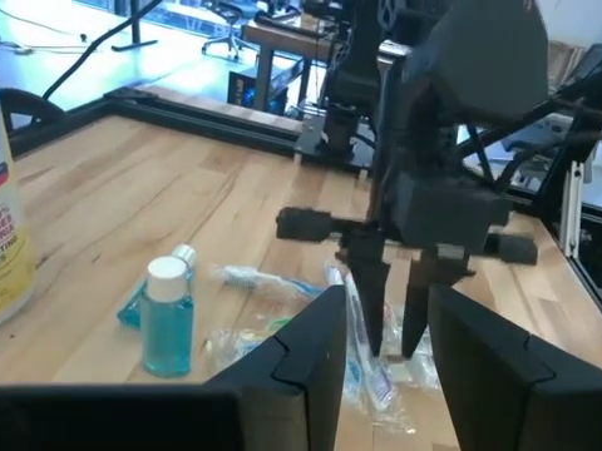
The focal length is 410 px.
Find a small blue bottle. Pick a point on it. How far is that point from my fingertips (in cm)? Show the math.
Where the fingertips would meet: pixel (392, 300), depth ~ 11.0 cm
Small blue bottle: pixel (167, 301), depth ~ 25.3 cm
Ahead = object depth - fingertip depth = 25.3 - 11.0 = 14.3 cm
Right of the fingertips ~ -12.7 cm
Down from the fingertips ~ 2.6 cm
Distance = sqrt(ahead**2 + right**2 + down**2) = sqrt(14.3**2 + (-12.7)**2 + 2.6**2) = 19.3 cm
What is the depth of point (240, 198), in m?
0.52
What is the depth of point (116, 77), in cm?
299.7
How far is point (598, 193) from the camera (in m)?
3.28
